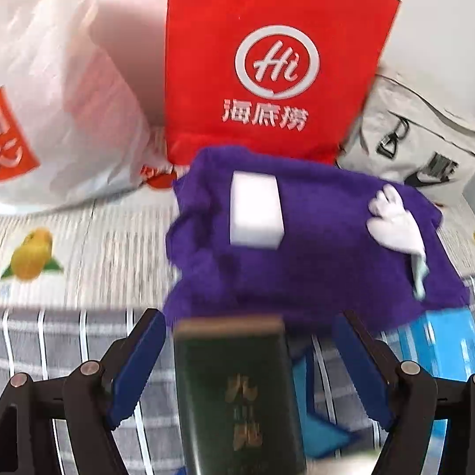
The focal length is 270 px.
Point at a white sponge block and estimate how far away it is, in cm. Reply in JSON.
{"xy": [255, 215], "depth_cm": 26.8}
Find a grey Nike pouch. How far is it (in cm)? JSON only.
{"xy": [413, 143], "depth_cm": 32.1}
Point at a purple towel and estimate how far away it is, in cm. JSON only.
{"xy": [320, 262], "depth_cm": 28.7}
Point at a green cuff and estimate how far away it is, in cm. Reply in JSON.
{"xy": [420, 280], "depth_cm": 27.2}
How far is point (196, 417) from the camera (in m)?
0.138
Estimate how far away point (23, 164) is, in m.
0.168
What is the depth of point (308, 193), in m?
0.344
